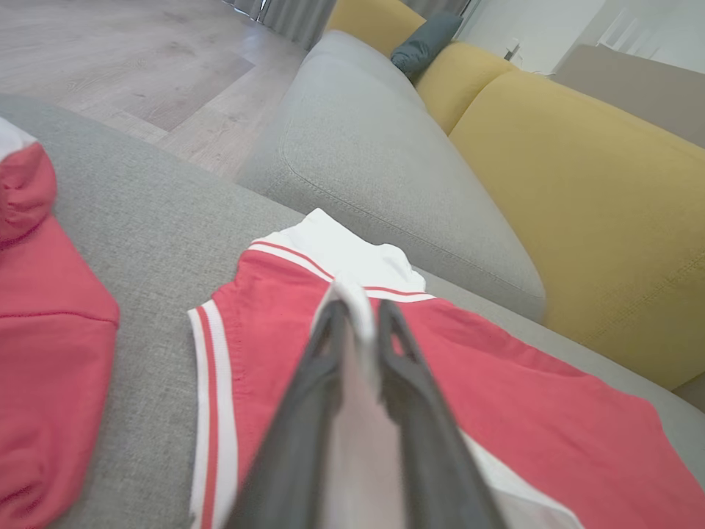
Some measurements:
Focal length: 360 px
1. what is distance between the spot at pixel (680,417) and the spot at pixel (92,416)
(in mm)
604mm
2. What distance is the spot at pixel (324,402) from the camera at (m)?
0.070m
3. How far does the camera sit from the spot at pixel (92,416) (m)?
0.116m
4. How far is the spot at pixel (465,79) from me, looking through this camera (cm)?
154.5cm
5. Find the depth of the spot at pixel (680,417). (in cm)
42.0cm
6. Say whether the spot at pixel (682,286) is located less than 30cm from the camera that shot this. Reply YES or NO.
NO
